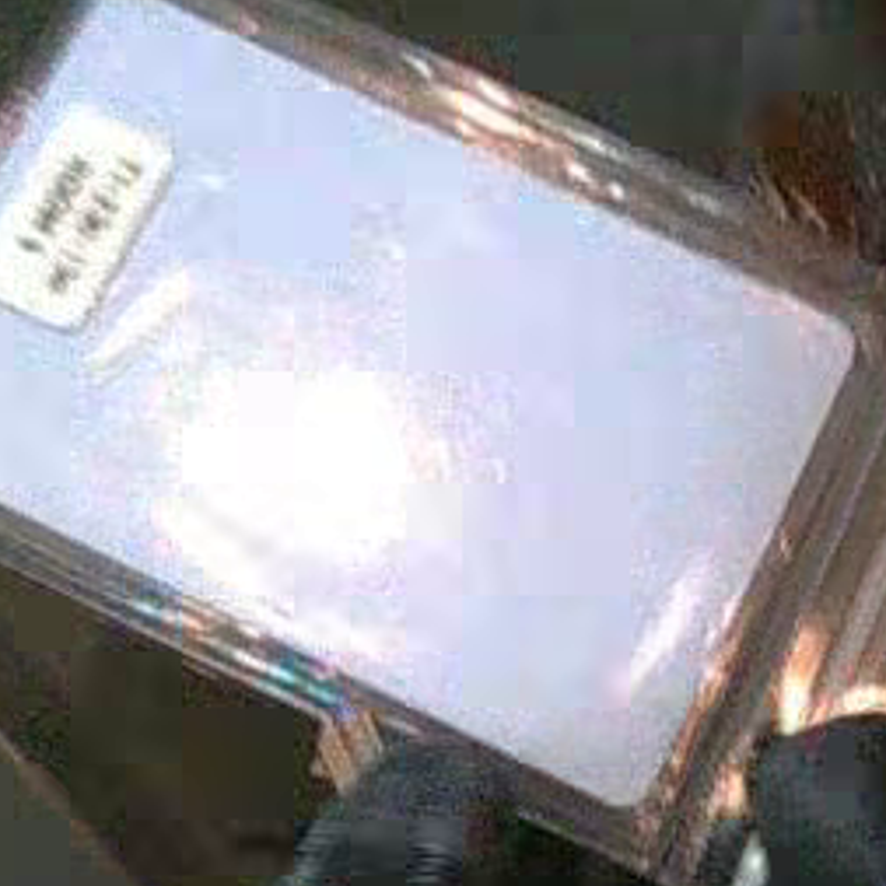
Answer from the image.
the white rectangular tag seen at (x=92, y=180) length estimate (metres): 0.02
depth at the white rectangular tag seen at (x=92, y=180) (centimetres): 13
